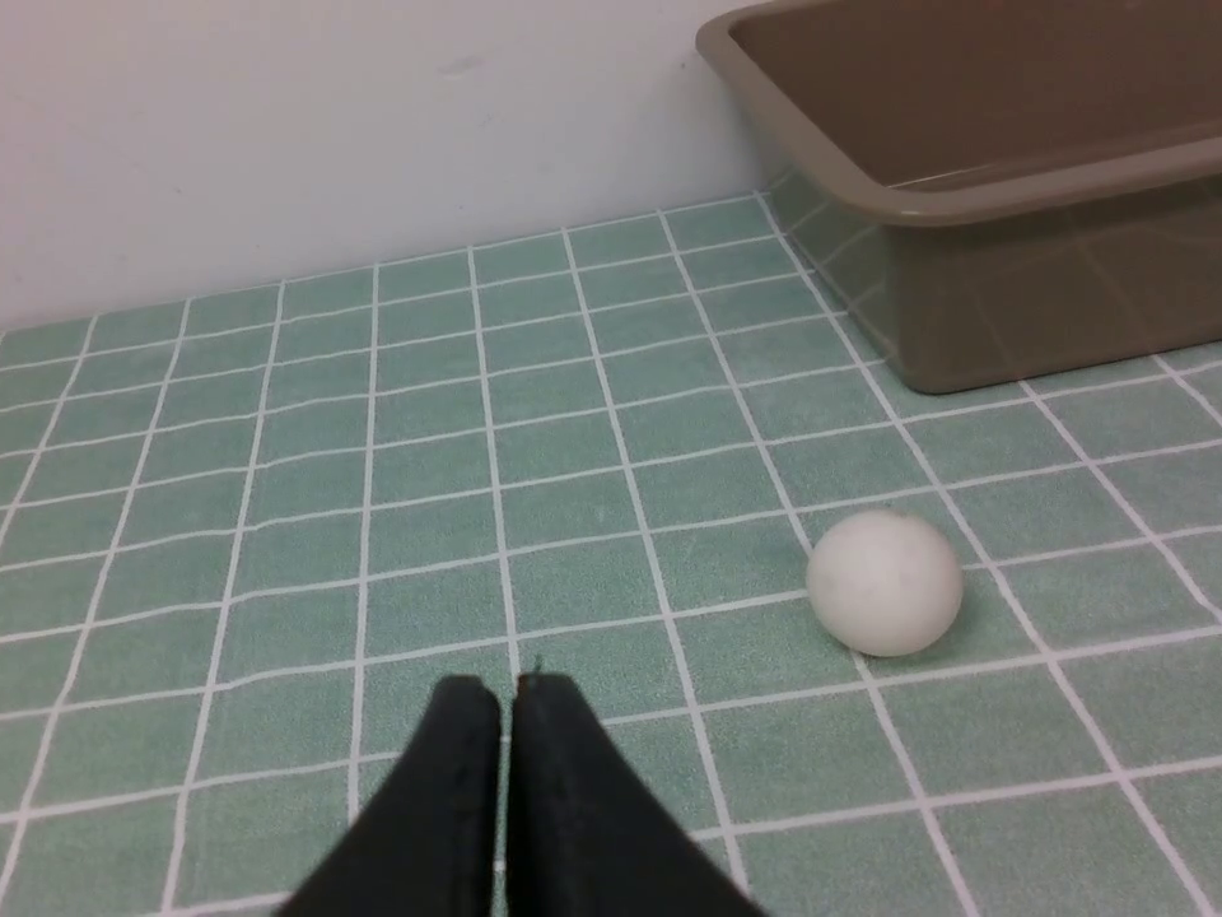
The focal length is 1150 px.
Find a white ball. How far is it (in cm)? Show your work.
Position in the image: (884, 568)
Edge pixels: (885, 510), (885, 655)
Span in pixels = 655 - 510 = 145 px
Actual span: about 3.9 cm
Distance = focal length * actual span / span in pixels = 1150 * 3.9 / 145 = 30.9 cm
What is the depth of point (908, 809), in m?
0.279
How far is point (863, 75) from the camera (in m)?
0.504
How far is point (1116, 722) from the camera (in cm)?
28.9
